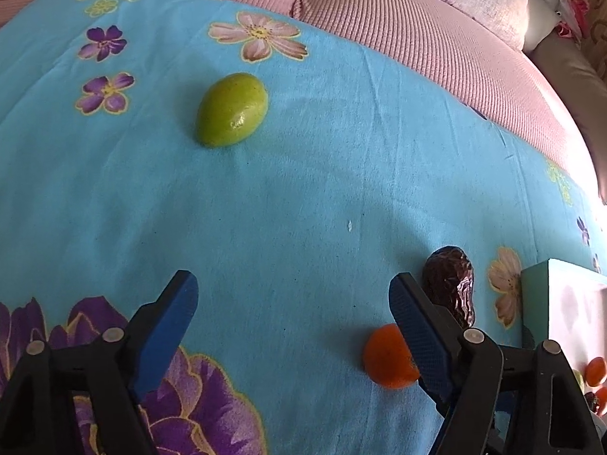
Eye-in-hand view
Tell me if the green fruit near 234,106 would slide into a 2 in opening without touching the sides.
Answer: Yep
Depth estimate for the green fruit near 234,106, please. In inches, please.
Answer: 6.3 in
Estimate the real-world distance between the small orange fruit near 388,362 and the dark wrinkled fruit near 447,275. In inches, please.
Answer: 2.4 in
